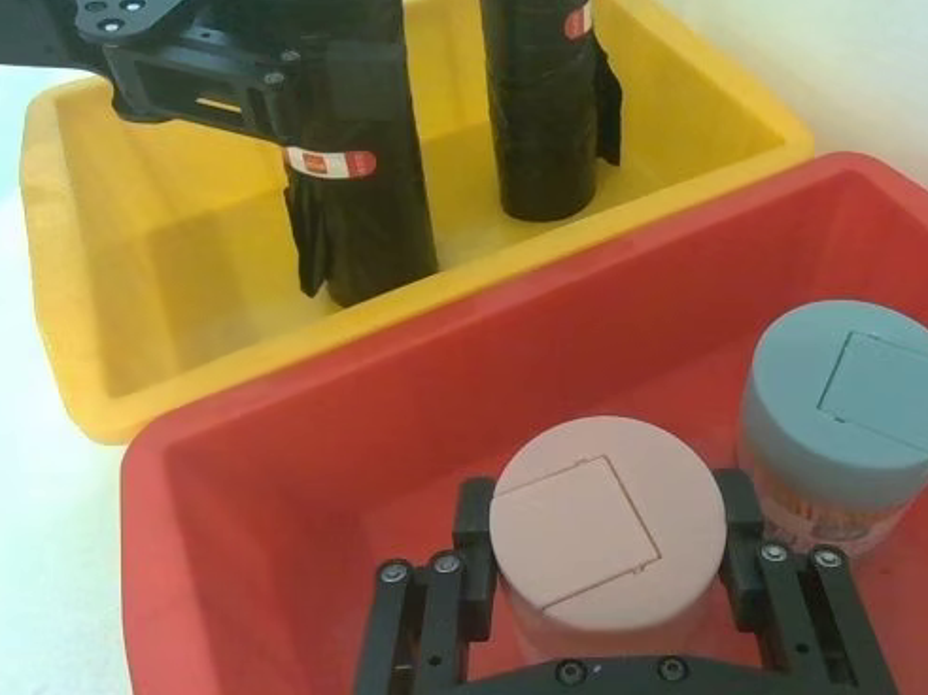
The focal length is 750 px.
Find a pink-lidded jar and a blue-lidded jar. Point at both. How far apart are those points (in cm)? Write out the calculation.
Pink-lidded jar: pixel (598, 531), depth ≈ 15.4 cm
Blue-lidded jar: pixel (853, 391), depth ≈ 16.6 cm
Gap in the image plane ≈ 6.4 cm
Depth gap = 16.6 - 15.4 = 1.2 cm
Total distance = sqrt(gap in the image plane^2 + depth gap^2) = sqrt(6.4^2 + 1.2^2) = 6.5 cm
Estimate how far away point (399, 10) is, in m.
0.217
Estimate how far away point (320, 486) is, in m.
0.218
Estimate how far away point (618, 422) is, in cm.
16.7
